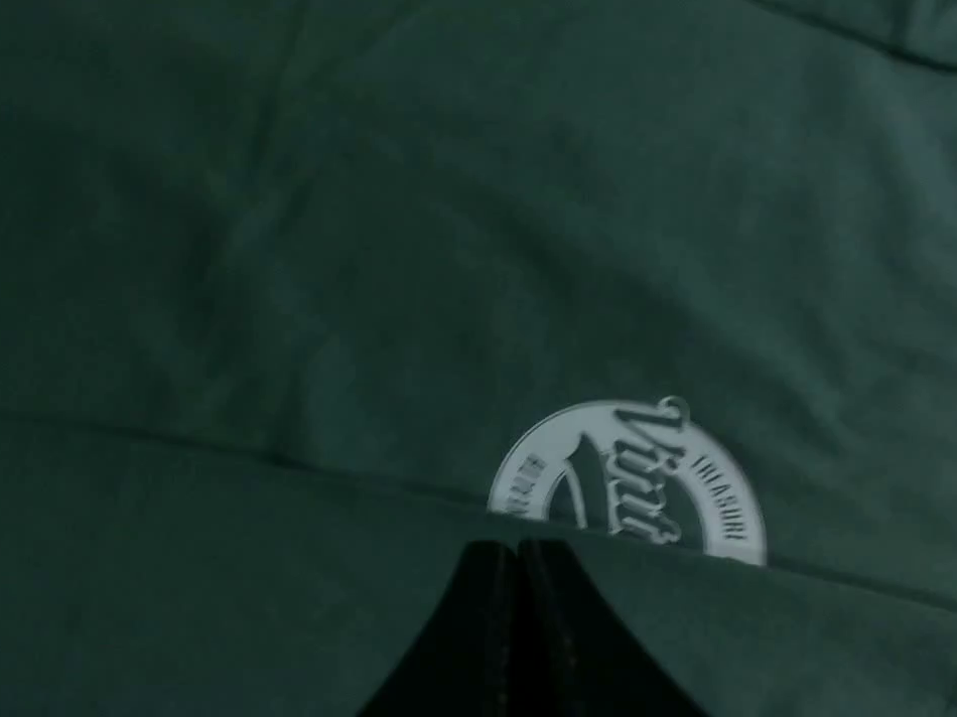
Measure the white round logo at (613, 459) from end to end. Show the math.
Actual span ~ 7.1 cm
Endpoints: (519, 441), (749, 487)
Span in pixels = sqrt((749 - 519)**2 + (487 - 441)**2) = 235 px
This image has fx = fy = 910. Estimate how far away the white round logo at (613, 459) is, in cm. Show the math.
Depth = focal length * actual span / span in pixels = 910 * 7.1 / 235 = 27.5 cm
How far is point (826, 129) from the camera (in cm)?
32.8
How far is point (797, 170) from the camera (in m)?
0.321
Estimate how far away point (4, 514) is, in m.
0.263
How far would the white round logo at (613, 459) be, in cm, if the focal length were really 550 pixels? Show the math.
Depth = focal length * actual span / span in pixels = 550 * 7.1 / 235 = 16.6 cm
